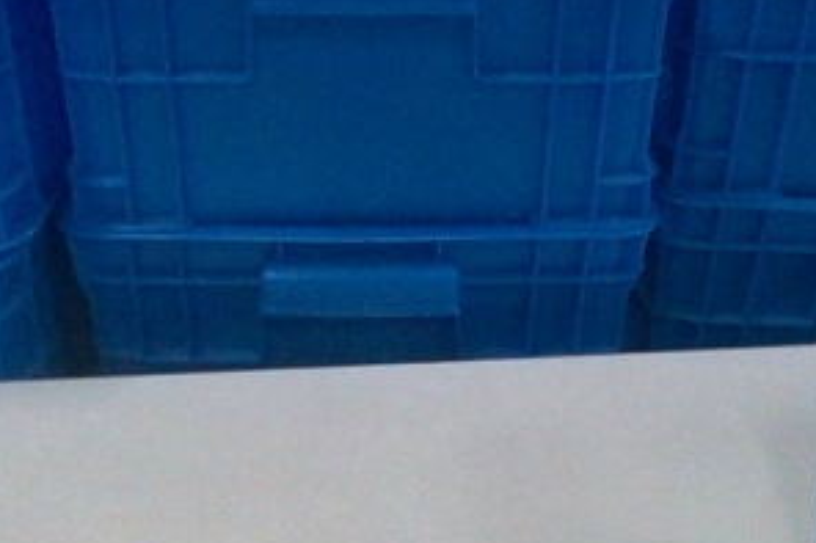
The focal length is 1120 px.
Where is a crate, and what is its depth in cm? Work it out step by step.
Pixel: (431, 50)
Edges: (55, 29), (662, 19)
Size in pixels = sqrt((662 - 55)^2 + (29 - 19)^2) = 607 px
Physical size ≈ 28.6 cm
Depth = focal length * physical size / size in pixels = 1120 * 28.6 / 607 = 52.8 cm
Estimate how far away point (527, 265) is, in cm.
59.1
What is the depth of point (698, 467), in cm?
48.4
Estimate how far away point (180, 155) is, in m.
0.552
